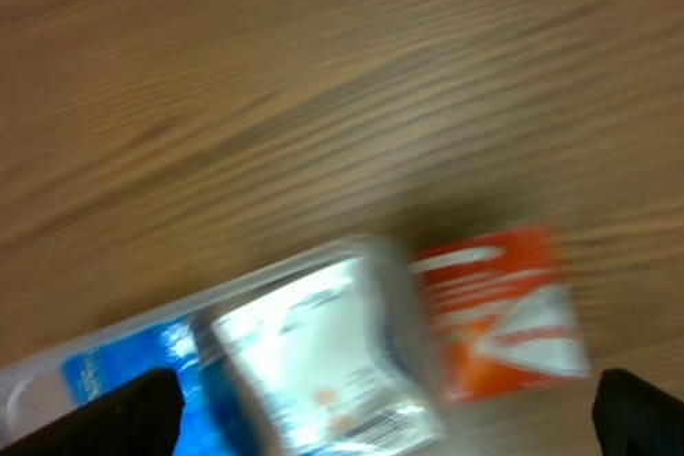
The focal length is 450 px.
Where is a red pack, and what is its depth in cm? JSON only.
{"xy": [505, 332], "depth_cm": 23.1}
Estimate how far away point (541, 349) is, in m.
0.231
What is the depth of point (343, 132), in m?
0.259
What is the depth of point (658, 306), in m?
0.252
